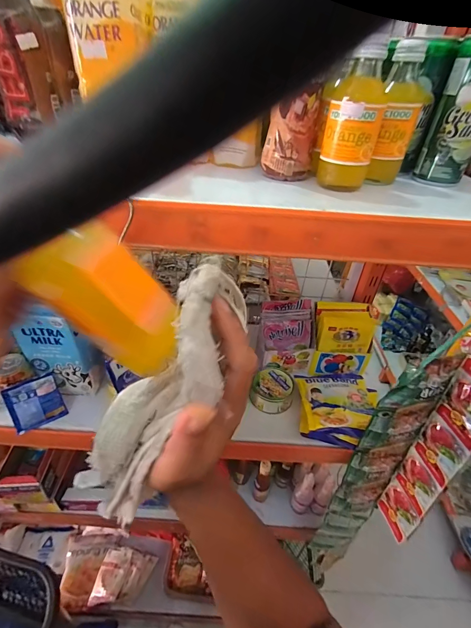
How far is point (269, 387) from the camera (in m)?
0.554
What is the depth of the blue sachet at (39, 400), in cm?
50.4
